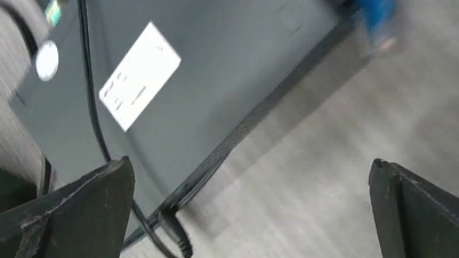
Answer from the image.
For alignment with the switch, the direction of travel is left.
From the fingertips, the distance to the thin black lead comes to 4 inches.
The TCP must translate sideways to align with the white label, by 2 inches to the left.
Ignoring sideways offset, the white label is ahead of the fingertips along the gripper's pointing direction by 2 inches.
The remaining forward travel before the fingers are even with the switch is 2 inches.
